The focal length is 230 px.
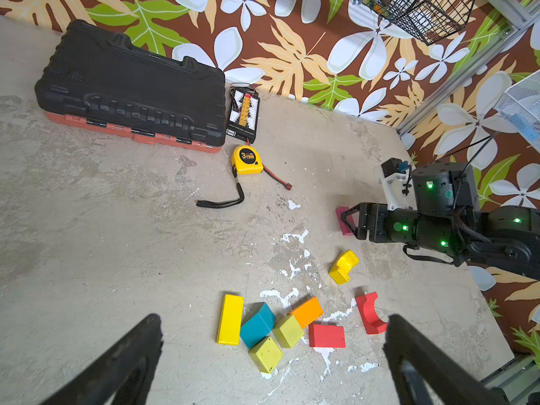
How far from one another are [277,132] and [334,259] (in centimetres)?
31.0

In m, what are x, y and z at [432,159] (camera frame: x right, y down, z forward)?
(0.583, -0.144, 0.800)

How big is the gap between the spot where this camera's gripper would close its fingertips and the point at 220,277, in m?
0.274

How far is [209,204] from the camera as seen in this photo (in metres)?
0.392

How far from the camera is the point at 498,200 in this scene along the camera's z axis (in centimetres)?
63.1

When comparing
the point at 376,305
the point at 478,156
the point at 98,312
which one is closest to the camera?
the point at 98,312

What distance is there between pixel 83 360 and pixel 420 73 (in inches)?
38.45

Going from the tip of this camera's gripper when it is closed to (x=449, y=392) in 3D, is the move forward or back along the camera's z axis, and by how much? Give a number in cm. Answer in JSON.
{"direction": "back", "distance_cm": 3.2}

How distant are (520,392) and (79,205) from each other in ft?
3.033

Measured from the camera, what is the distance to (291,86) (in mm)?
661

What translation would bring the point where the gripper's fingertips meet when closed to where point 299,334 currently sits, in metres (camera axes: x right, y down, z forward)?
(0.042, 0.130, 0.237)

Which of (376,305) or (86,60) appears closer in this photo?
(86,60)

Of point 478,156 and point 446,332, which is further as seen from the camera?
point 478,156

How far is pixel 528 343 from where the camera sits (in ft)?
1.876

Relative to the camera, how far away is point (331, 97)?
71.8 cm

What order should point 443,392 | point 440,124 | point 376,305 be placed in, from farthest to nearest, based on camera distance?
point 440,124 > point 376,305 > point 443,392

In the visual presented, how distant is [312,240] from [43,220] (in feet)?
1.348

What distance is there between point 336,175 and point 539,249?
37.5cm

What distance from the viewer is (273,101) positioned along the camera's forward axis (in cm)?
61.6

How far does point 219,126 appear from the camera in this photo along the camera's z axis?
0.413 m

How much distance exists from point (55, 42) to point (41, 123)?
0.188 m

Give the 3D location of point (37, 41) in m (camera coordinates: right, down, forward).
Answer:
(-0.415, -0.270, 0.409)

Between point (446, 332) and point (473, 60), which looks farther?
point (473, 60)

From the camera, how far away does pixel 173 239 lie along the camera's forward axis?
34.9 cm

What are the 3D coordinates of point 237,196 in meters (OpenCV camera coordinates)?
(-0.062, -0.011, 0.429)

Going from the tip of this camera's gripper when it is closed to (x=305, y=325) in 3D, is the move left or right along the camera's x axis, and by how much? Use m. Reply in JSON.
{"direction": "right", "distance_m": 0.056}

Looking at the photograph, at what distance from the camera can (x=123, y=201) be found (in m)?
0.345
